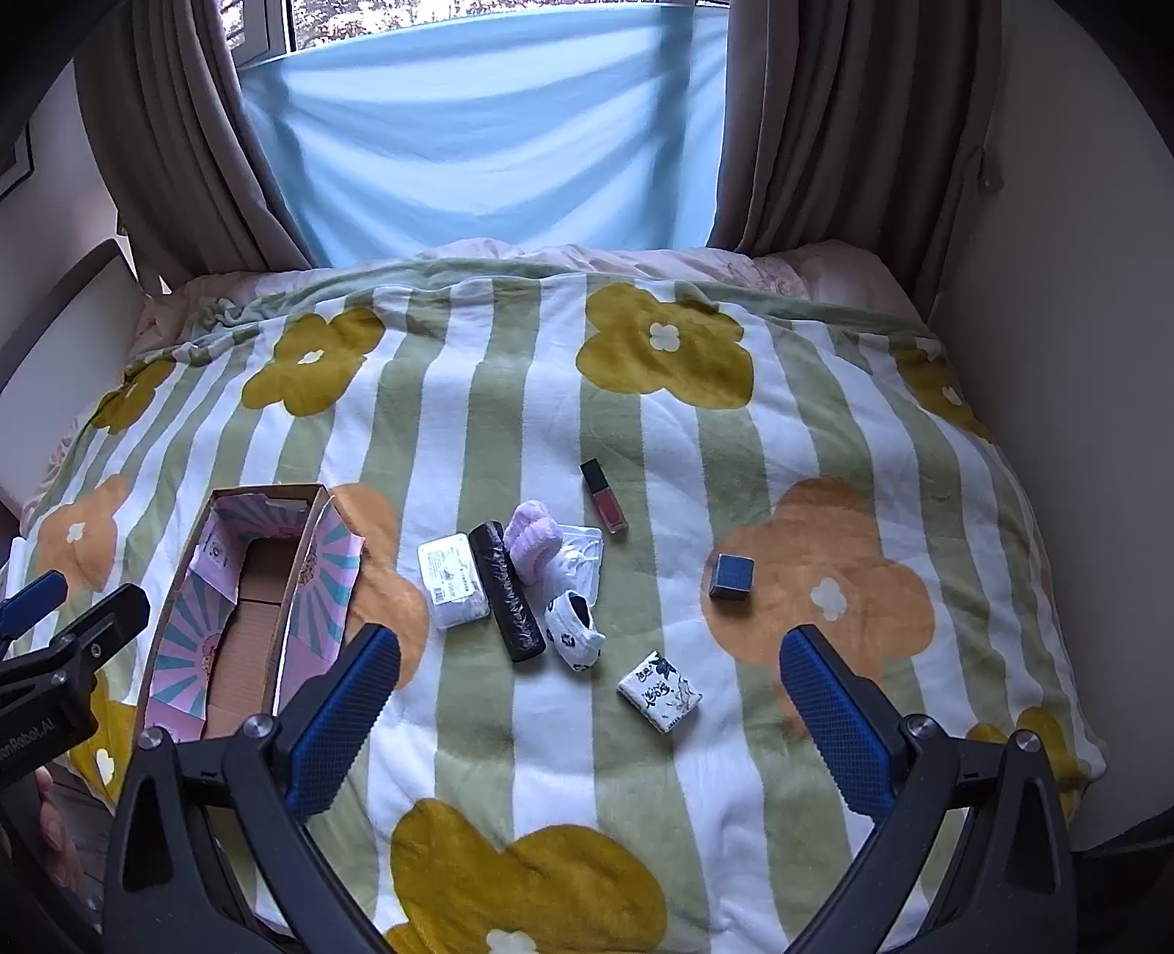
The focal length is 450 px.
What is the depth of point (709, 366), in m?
0.577
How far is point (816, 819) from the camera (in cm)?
27.8
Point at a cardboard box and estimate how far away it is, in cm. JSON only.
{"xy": [254, 610], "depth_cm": 40.7}
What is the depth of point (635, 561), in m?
0.467
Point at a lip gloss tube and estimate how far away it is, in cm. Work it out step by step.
Position in the image: (613, 518)
Opposite edges: (585, 461), (620, 532)
Apparent span = √((620 − 585)² + (532 − 461)²) = 79 px
Real span ≈ 8.9 cm
Distance = focal length × real span / apparent span = 450 × 8.9 / 79 = 50.7 cm
